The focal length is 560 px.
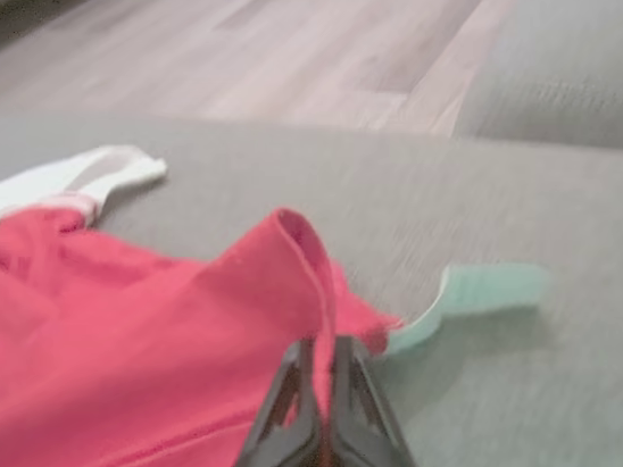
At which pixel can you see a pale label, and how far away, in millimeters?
[487, 292], 188 millimeters

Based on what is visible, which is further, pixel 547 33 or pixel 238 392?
pixel 547 33

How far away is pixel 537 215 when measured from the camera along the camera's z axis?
0.232 metres

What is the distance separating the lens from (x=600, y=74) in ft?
1.322

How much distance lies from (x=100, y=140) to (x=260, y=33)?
131.3 centimetres

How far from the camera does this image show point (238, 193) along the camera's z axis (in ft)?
0.949

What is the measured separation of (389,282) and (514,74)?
30.0 centimetres

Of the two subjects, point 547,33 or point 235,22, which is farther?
point 235,22

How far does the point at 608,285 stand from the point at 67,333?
0.191 meters

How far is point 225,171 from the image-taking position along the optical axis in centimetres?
31.2

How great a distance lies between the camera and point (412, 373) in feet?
0.570

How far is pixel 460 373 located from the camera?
0.170 metres

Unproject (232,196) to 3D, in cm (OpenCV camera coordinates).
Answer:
(-4.0, -1.8, 28.8)

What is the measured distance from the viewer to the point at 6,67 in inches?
71.24

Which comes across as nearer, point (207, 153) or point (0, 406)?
point (0, 406)

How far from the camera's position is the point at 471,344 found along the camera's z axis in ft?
0.586

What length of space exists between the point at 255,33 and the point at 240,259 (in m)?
1.556

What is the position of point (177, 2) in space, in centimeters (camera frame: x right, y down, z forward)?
(-44.7, -76.6, 198.8)
